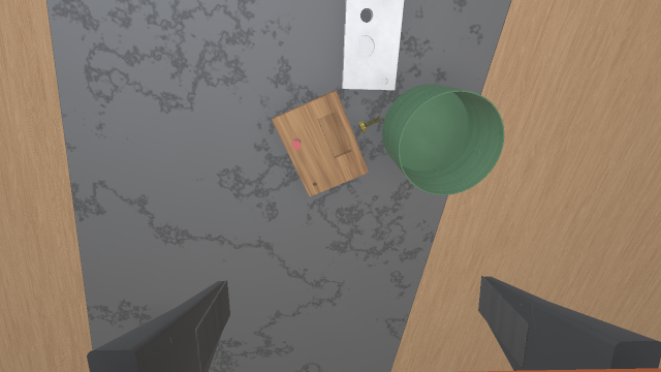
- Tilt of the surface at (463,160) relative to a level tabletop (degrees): 90°
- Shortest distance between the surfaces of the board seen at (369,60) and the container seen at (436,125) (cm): 1.2 centimeters
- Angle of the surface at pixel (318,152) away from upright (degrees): 90°
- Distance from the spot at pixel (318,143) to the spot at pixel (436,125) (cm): 15.6 centimeters
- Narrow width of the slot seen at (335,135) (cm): 2.4 centimeters
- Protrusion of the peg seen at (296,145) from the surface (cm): 1.4 centimeters
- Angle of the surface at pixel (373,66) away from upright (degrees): 90°
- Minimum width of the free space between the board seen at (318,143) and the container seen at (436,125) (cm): 3.2 centimeters
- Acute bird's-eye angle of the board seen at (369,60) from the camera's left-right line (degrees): 88°
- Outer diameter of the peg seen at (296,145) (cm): 1.1 centimeters
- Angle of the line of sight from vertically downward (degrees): 22°
